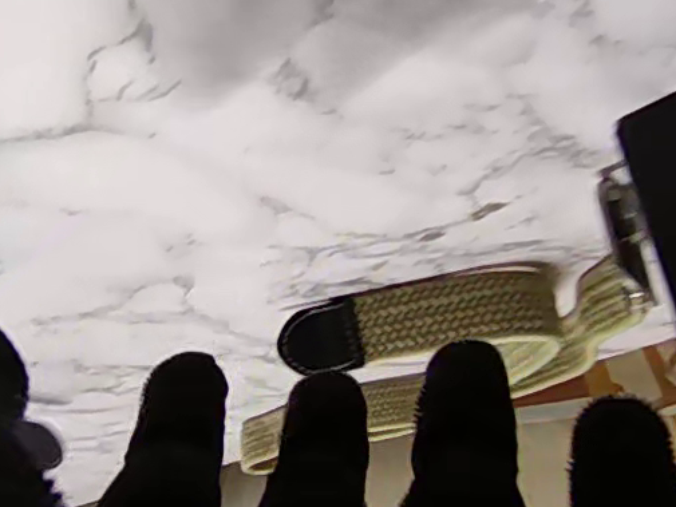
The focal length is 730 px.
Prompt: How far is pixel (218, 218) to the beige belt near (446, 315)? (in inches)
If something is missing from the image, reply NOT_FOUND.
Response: Close to 4.7 inches.

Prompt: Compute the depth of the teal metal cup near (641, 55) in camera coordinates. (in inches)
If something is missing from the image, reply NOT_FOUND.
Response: NOT_FOUND

